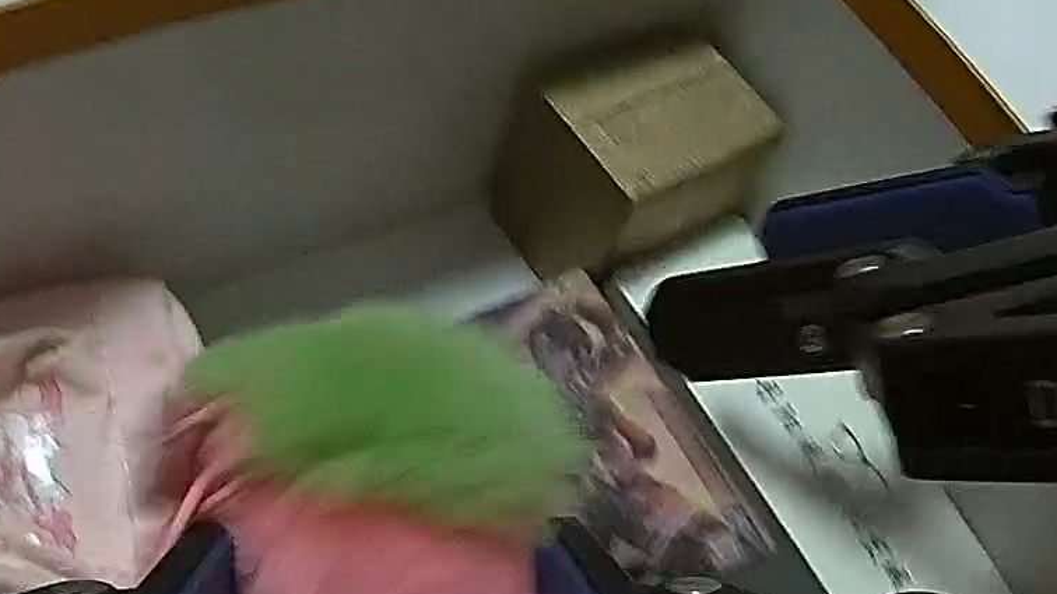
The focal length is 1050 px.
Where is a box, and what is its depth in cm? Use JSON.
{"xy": [638, 147], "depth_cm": 25.5}
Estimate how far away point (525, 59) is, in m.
0.259
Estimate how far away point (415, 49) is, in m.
0.236
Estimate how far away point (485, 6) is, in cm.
23.5
